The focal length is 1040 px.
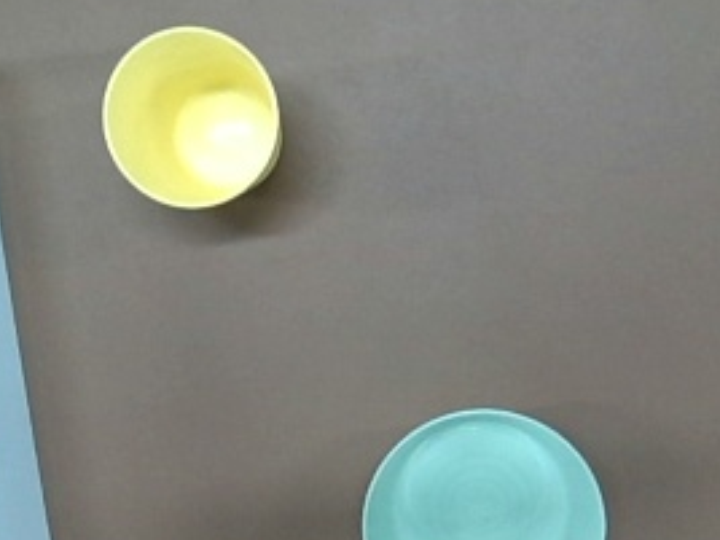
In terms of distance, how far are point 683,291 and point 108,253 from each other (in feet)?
0.99

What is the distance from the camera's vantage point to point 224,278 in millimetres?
556

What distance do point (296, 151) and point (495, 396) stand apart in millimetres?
164

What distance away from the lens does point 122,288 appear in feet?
1.83

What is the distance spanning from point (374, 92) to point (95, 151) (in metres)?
0.15

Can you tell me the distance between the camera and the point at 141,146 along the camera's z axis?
0.52 m

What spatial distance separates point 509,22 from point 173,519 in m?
0.32

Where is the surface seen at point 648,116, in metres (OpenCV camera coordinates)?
(0.147, -0.076, 0.538)

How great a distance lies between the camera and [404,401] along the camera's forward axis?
0.55 meters

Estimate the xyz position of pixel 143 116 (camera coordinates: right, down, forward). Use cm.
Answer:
(-10.5, -7.3, 52.6)

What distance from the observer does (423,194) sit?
54.7 cm

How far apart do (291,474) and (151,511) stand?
3.16 inches

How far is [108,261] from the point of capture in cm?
55.9

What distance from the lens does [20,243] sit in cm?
56.1

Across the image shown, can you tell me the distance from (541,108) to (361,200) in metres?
0.10

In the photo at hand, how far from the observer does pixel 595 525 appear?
20.67 inches

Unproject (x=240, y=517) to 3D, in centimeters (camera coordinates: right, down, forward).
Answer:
(-6.5, 13.6, 56.1)

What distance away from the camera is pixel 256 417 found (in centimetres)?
55.8
